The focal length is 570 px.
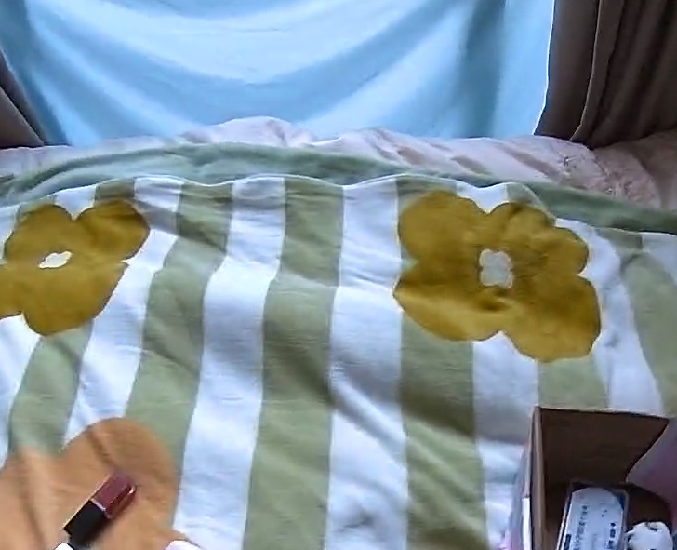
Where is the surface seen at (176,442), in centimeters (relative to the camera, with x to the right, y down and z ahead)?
(-15.8, 15.8, 52.0)

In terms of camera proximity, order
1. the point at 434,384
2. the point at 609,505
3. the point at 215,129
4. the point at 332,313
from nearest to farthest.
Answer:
the point at 609,505, the point at 434,384, the point at 332,313, the point at 215,129

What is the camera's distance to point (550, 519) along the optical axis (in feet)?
1.457

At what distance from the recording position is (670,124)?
885 mm

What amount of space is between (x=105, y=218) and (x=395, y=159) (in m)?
0.419

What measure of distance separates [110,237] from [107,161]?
0.179 metres

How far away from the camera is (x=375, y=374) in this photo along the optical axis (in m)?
0.552

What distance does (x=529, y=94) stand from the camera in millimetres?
1091

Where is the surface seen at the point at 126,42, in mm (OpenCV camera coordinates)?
(-407, -499, 1045)

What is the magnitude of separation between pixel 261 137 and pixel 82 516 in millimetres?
591

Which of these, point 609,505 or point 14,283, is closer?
point 609,505

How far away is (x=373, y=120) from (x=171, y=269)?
0.639m

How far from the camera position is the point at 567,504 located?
429 mm

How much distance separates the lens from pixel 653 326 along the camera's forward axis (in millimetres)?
568

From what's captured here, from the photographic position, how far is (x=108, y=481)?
483mm

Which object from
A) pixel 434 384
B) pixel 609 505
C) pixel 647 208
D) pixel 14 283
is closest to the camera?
pixel 609 505

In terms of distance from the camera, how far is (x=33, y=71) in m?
1.060

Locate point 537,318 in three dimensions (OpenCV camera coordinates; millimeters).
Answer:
(218, 39, 601)

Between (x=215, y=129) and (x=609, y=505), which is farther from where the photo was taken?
(x=215, y=129)

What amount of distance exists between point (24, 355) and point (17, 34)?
80.6 cm

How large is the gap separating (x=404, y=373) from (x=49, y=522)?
0.376 m

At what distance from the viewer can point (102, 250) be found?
73.0 centimetres

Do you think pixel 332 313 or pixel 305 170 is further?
pixel 305 170
